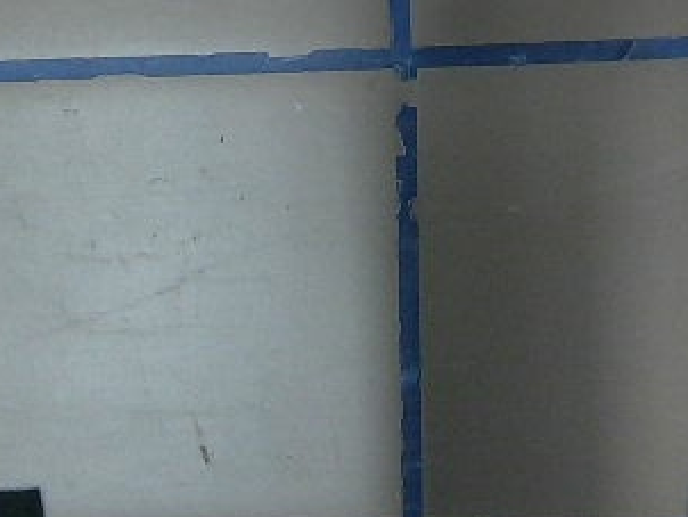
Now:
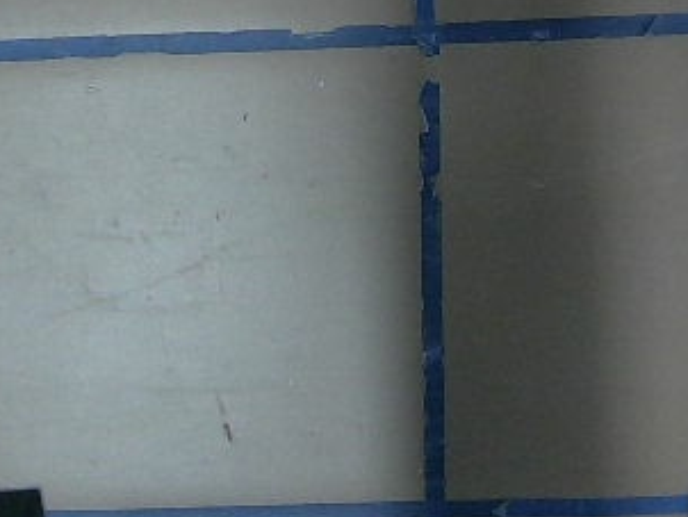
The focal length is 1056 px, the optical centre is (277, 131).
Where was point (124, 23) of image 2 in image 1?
[101, 46]
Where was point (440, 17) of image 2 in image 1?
[417, 40]
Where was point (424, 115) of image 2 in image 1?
[401, 138]
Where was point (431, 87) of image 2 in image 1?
[408, 111]
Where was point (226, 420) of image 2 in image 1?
[203, 442]
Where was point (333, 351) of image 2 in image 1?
[311, 374]
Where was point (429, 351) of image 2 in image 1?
[406, 374]
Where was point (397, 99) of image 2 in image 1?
[374, 122]
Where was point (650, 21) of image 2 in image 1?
[628, 45]
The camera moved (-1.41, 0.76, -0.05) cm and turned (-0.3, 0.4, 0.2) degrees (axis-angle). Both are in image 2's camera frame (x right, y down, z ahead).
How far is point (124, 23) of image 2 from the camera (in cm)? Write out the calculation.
Match in image 1: (101, 46)
Lens distortion: small
Corrected for the turn = (101, 46) rotated by (0.3, -0.4, -0.2) degrees = (93, 41)
Disparity in x = 93 - 124 = -31 px
Pixels from centre = 93 - 277 = -184 px
Depth = (focal length × move right - pixels from centre × move ahead) / disparity = (1056 × (-1.41) - (-184) × (-0.05)) / (-31) = (-1488.96 - 9.2) / (-31) = -1498.16 / (-31) = 48.3 cm
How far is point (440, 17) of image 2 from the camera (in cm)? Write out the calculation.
Match in image 1: (417, 40)
Lens distortion: small
Corrected for the turn = (417, 40) rotated by (0.3, -0.4, -0.2) degrees = (409, 34)
Disparity in x = 409 - 440 = -31 px
Pixels from centre = 409 - 277 = 132 px
Depth = (focal length × move right - pixels from centre × move ahead) / disparity = (1056 × (-1.41) - 132 × (-0.05)) / (-31) = (-1488.96 - (-6.6)) / (-31) = -1482.36 / (-31) = 47.8 cm
